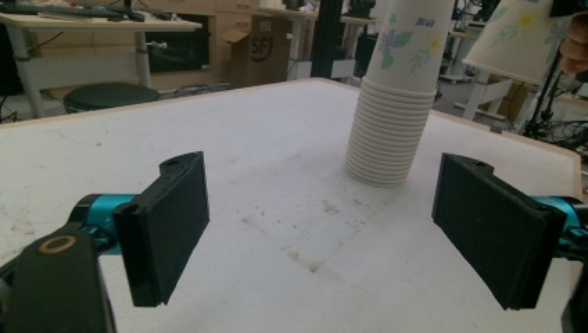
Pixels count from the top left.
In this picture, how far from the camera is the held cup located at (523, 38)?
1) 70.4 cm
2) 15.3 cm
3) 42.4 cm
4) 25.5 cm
4
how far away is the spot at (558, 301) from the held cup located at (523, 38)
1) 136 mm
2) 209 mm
2
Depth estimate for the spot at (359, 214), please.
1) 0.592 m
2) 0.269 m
2
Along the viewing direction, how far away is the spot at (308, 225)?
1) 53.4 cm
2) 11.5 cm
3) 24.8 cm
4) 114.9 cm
3
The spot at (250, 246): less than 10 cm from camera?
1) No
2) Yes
1
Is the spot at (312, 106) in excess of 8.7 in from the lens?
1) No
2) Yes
2
